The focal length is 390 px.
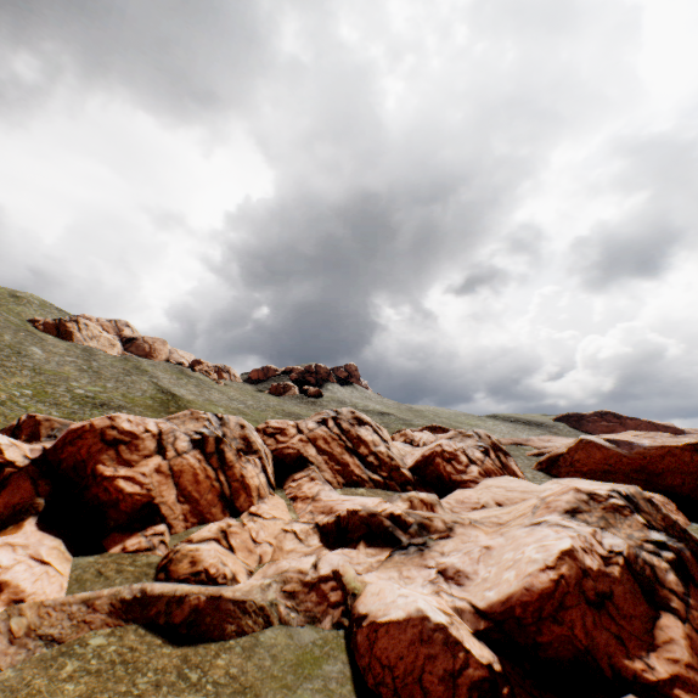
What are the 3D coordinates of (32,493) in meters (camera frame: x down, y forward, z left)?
(7.87, 20.98, 17.28)

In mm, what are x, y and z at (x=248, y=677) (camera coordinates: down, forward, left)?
(11604, 14010, 3567)

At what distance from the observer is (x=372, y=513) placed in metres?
24.7

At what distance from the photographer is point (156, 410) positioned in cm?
5137

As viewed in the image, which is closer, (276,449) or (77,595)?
(77,595)

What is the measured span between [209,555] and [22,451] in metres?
14.2

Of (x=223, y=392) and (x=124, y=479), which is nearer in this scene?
(x=124, y=479)

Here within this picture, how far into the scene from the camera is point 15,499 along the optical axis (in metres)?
20.6

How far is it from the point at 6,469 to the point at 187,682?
16270 mm

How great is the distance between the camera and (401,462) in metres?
41.7

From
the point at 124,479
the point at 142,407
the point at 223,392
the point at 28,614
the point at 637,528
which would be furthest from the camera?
the point at 223,392

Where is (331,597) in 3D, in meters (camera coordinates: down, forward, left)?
(11.37, 18.13, 0.85)

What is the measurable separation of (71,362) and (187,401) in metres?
21.6

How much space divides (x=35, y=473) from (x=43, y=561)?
6.81m

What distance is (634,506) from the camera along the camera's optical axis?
2181cm

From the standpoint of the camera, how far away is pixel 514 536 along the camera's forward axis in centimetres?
2023

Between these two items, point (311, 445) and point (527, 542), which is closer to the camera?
point (527, 542)

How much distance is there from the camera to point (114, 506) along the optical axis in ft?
72.6

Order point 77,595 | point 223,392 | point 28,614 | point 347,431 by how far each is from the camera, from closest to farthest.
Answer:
point 28,614
point 77,595
point 347,431
point 223,392

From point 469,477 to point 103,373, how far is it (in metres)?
56.3

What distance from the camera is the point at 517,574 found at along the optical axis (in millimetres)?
16298

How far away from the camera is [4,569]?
53.8 feet

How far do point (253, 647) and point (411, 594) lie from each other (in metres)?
6.75
